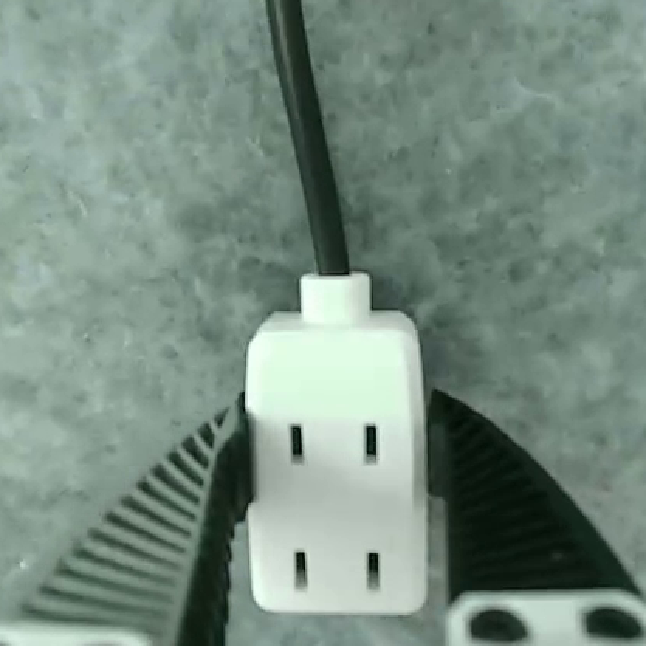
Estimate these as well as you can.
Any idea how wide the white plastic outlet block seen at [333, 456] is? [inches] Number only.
1.0
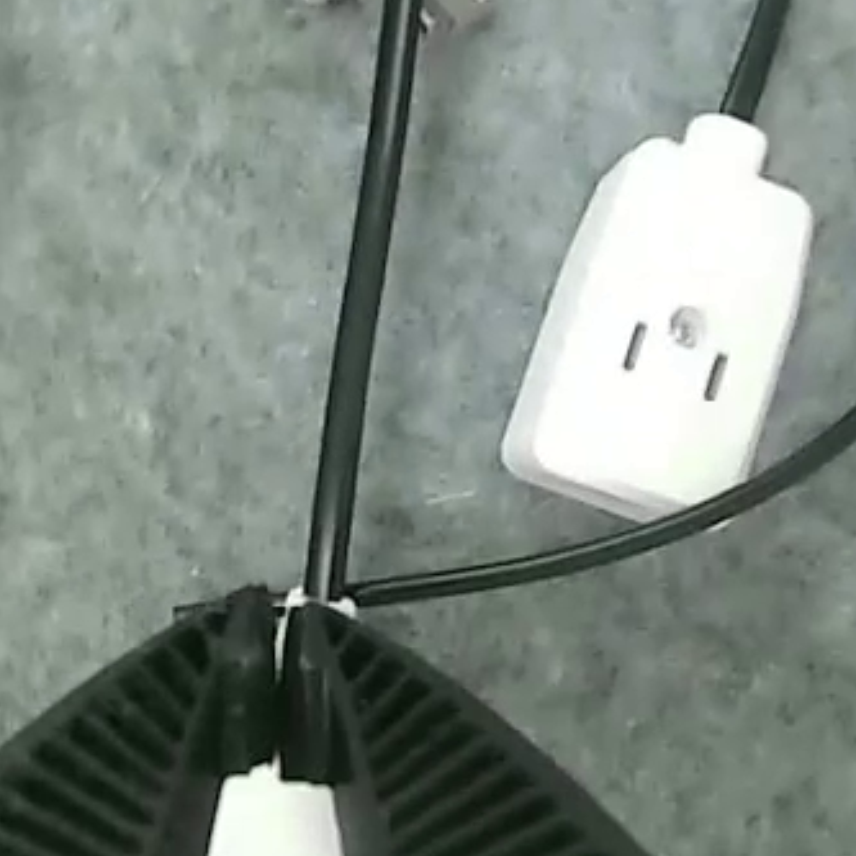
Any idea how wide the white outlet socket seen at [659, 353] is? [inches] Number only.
1.3
